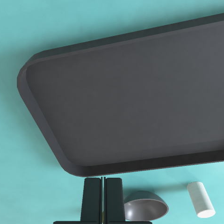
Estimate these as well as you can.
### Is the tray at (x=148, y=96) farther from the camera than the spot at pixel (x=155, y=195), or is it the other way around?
the spot at pixel (x=155, y=195)

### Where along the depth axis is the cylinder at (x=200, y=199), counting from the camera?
About 315 mm.

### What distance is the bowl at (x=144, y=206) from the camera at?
Close to 382 mm.

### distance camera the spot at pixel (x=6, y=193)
About 357 mm from the camera.

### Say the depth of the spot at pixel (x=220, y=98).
Around 226 mm.

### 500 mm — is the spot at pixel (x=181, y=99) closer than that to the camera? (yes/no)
yes

